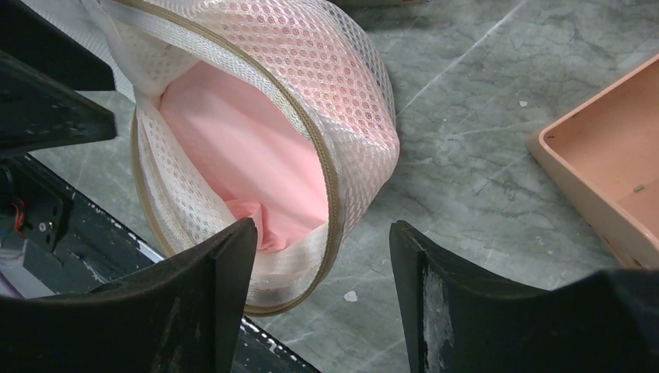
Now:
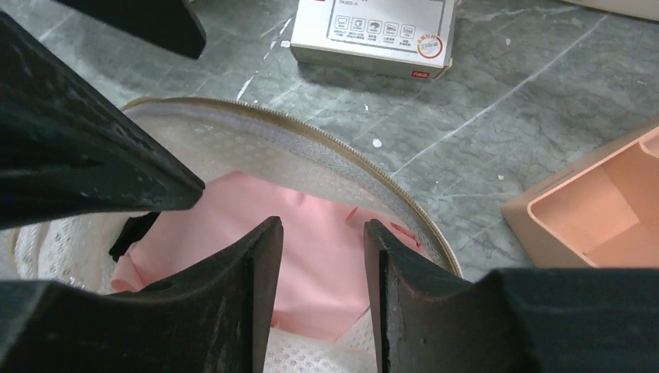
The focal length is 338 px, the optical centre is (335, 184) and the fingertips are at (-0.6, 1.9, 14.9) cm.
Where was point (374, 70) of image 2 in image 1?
[362, 4]
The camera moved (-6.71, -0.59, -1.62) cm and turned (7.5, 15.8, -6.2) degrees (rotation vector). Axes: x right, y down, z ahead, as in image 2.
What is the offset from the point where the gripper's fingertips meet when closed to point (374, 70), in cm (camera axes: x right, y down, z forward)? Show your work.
In image 1: (362, 4)
Lens distortion: small
With the camera's turn undone = (362, 4) rotated by (-7.5, -15.8, 6.2) degrees = (285, 55)
Shift in x = 285 - 374 = -89 px
Pixels from centre = 285 - 335 = -50 px
Depth = (focal length * move right - pixels from centre * move ahead) / shift = (338 * (-6.71) - (-50) * (-1.62)) / (-89) = (-2267.98 - 81) / (-89) = -2348.98 / (-89) = 26.4 cm
Right of the camera = (x - centre x) * depth / focal length = (374 - 335) * 26.4 / 338 = 3.0 cm
Down from the camera = (y - centre y) * depth / focal length = (70 - 184) * 26.4 / 338 = -8.9 cm
From the fingertips = (right, down, depth) - fingertips = (3.0, -8.9, 26.4) - (-0.6, 1.9, 14.9) = (3.6, -10.8, 11.5) cm
Between the fingers? no
